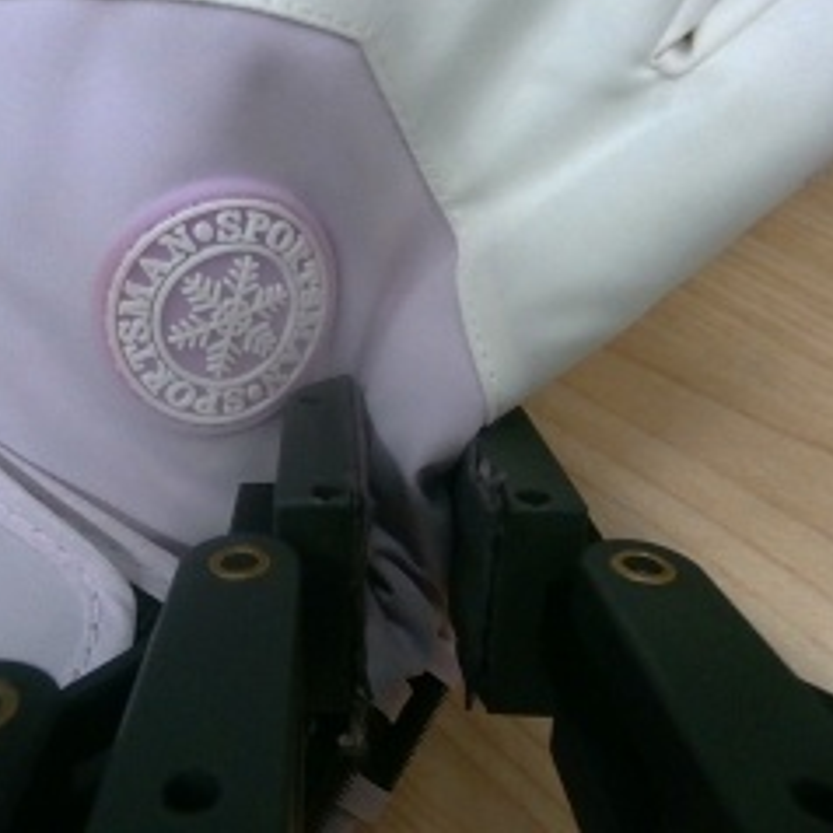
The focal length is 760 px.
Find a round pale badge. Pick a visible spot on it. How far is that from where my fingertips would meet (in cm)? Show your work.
Where the fingertips would meet: pixel (380, 456), depth ≈ 11.2 cm
Round pale badge: pixel (222, 278), depth ≈ 8.3 cm
Forward = object depth - fingertip depth = 8.3 - 11.2 = -2.9 cm
Right of the fingertips ≈ -2.0 cm
Down from the fingertips ≈ -2.1 cm
Distance = √(forward² + right² + down²) = √((-2.9)² + (-2.0)² + (-2.1)²) = 4.1 cm
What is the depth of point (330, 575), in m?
0.074
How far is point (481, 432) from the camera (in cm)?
9.1
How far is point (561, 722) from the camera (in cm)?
7.5
